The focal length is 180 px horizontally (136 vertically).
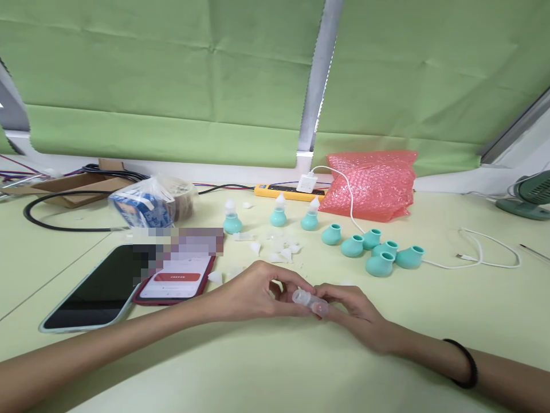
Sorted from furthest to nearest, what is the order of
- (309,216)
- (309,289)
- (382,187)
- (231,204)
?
1. (382,187)
2. (309,216)
3. (231,204)
4. (309,289)

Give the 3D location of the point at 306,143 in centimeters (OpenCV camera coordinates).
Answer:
(10.4, -26.7, 58.4)

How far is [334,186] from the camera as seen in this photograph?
47.0 centimetres

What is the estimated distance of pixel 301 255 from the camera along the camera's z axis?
33.0cm

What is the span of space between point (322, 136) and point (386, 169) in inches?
8.41

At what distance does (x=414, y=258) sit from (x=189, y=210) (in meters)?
0.446

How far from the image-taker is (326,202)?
1.535 ft

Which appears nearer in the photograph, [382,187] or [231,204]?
[231,204]

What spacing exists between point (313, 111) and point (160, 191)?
490mm

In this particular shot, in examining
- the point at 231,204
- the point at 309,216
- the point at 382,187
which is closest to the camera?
the point at 231,204

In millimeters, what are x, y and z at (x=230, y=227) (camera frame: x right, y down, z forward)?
(-88, 56, 367)

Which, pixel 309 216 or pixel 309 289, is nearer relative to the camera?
pixel 309 289

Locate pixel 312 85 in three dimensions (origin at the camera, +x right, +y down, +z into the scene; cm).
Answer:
(9.9, -41.8, 47.6)

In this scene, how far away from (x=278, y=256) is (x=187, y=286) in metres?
0.143

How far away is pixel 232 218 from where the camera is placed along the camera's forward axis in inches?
14.02

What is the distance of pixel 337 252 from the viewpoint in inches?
13.50

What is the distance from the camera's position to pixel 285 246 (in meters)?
0.332

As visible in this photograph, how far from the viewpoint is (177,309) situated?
164 mm

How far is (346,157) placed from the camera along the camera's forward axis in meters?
0.503

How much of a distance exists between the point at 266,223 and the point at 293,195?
5.46 inches

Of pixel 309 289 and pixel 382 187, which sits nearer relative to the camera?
pixel 309 289

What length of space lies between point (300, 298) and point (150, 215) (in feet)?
0.944

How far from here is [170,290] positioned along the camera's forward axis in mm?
250
